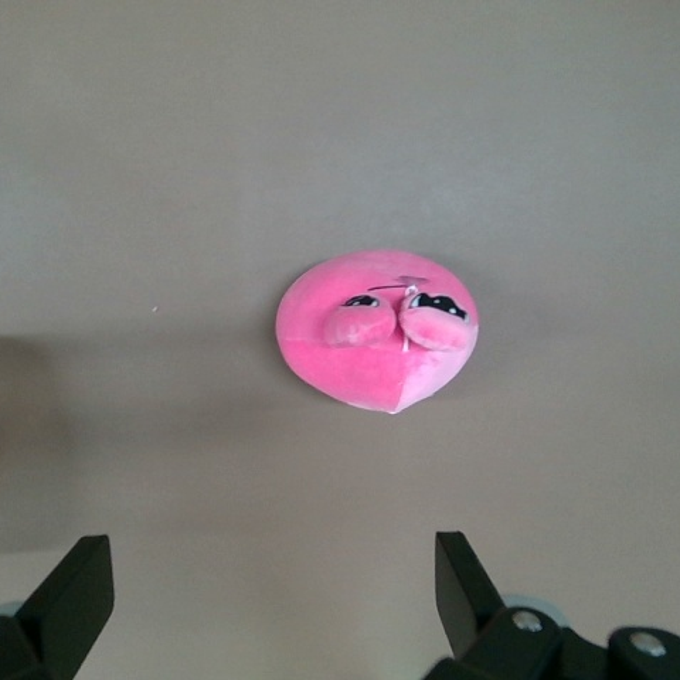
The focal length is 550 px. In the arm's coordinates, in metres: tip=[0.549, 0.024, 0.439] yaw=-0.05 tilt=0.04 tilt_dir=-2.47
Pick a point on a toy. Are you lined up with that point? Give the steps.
Toy: pixel (378, 329)
Where the gripper would land: (307, 354)
Offset right in the image ≈ 0.055 m
Offset up in the image ≈ 0.033 m
Image right, in the arm's axes = (cos(yaw), sin(yaw)) = (cos(-0.05), sin(-0.05)) = (0.999, -0.050)
Image up, in the arm's axes = (-sin(yaw), cos(yaw)) = (0.050, 0.999)
Move = offset right × image right + offset up × image up = 0.055 × (0.999, -0.050) + 0.033 × (0.050, 0.999) = (0.057, 0.030) m
New position = tip + move = (0.549, 0.024) + (0.057, 0.030) = (0.606, 0.054) m
Distance to move = √(0.057² + 0.030²) = 0.064 m
Lined up (within 0.02 m)? 0.064 ≥ 0.02, so no
